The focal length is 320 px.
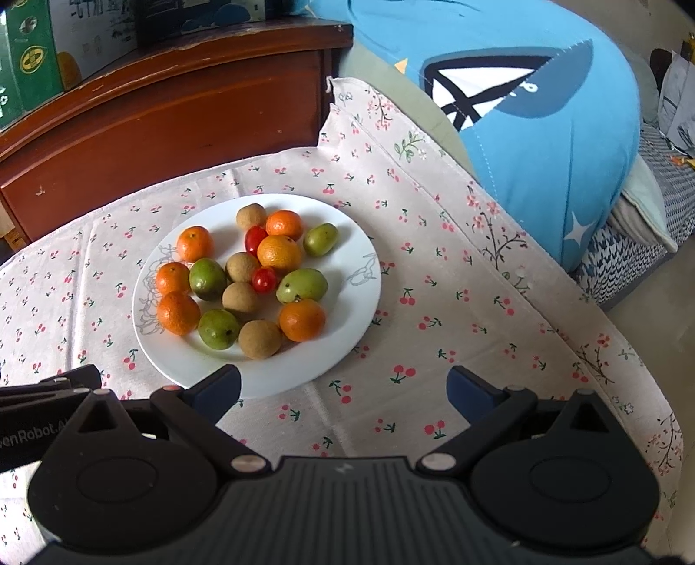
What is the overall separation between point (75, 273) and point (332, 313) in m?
0.284

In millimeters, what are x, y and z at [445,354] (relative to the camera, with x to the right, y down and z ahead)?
(73, 44, 218)

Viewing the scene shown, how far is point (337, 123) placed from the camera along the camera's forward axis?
34.6cm

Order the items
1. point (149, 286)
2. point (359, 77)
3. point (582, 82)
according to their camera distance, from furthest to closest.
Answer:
point (359, 77) → point (149, 286) → point (582, 82)

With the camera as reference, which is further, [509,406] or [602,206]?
[602,206]

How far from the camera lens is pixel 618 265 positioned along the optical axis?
1.002ft

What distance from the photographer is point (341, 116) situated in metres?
0.334

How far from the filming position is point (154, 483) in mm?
44

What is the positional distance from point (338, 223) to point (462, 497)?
10.26 inches

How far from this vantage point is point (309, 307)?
0.208m

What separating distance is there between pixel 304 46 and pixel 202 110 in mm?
130

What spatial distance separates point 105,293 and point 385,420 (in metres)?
0.269

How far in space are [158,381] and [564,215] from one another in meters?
0.290

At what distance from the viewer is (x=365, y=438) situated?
0.185 m

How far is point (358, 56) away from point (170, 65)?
7.71 inches

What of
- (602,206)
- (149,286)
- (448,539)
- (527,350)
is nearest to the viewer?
(448,539)

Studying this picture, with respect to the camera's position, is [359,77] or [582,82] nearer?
[582,82]

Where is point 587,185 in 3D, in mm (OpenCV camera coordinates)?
(138, -61, 136)

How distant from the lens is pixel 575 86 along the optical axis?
0.354 feet

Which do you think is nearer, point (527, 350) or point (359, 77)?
point (527, 350)

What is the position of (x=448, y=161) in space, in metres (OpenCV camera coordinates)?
(0.077, -0.096, 0.213)

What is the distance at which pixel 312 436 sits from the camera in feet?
0.609

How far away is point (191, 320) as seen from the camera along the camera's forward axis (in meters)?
0.209
